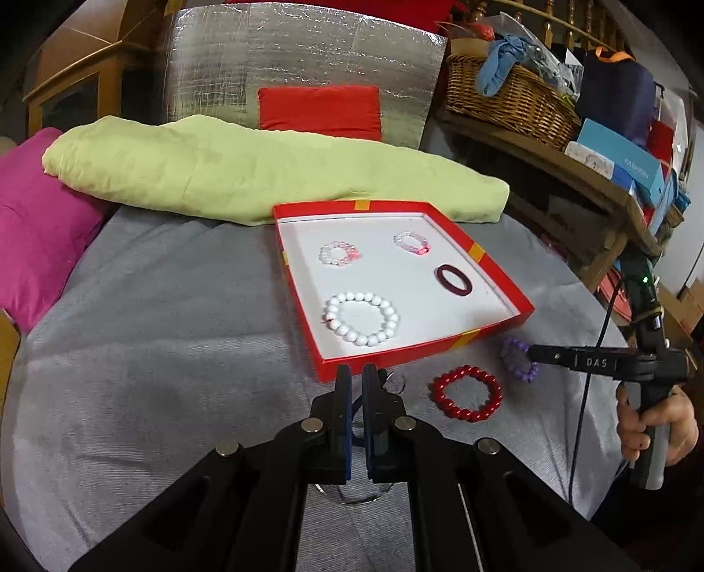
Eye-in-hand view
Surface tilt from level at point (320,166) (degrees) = 25 degrees
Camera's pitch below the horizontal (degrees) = 39 degrees
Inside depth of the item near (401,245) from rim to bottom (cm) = 2.3 cm
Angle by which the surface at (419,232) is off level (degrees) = 0 degrees
